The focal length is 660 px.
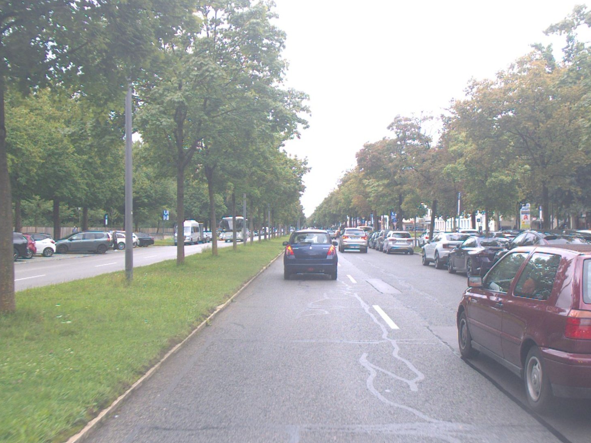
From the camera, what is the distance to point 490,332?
22.9 feet

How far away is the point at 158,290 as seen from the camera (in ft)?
46.6

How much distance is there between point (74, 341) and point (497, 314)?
4.86 m

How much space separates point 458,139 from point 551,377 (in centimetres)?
2675

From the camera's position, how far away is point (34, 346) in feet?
25.3

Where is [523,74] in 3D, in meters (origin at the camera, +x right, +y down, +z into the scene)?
(7.82, -4.79, 22.30)

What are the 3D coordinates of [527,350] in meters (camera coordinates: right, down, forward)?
(2.15, 1.15, 6.02)

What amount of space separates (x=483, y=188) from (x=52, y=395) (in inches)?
1072

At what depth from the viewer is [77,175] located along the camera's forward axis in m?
50.8

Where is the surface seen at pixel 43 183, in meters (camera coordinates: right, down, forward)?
(-19.27, -2.78, 51.50)

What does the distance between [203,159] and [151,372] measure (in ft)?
68.8

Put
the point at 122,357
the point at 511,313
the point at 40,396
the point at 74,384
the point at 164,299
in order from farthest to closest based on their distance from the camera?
the point at 164,299, the point at 122,357, the point at 511,313, the point at 74,384, the point at 40,396

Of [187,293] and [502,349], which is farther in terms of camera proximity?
[187,293]

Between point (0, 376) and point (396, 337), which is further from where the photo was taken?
point (396, 337)

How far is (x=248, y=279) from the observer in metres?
18.1

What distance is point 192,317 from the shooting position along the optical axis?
9799 millimetres

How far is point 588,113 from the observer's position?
17.9m

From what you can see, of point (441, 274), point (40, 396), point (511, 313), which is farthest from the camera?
point (441, 274)

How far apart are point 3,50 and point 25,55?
112cm

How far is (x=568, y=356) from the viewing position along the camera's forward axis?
4796mm

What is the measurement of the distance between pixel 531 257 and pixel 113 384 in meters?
4.09

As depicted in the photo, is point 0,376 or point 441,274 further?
point 441,274

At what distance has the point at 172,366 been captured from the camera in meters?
7.39
